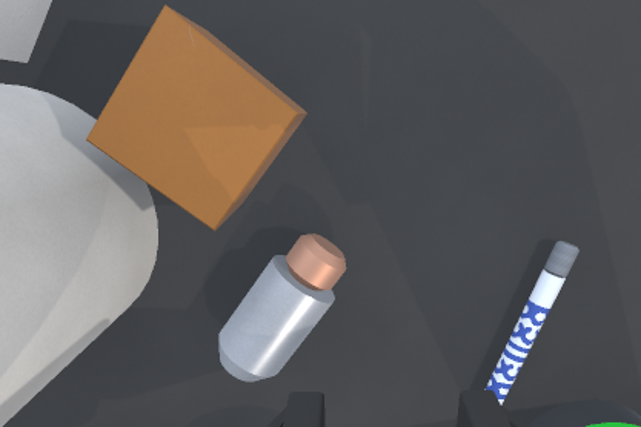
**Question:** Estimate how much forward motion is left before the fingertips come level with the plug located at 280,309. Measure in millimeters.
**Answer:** That'd be 37 millimeters.

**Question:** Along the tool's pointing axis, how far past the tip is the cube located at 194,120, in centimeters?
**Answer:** That'd be 2.4 centimeters.

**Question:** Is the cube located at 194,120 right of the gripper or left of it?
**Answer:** left

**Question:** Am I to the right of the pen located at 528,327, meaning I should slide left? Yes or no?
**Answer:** No

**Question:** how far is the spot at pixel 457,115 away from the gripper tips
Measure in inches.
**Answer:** I estimate 3.9 inches.

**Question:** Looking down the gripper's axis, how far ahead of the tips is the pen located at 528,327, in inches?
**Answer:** Roughly 2.2 inches.

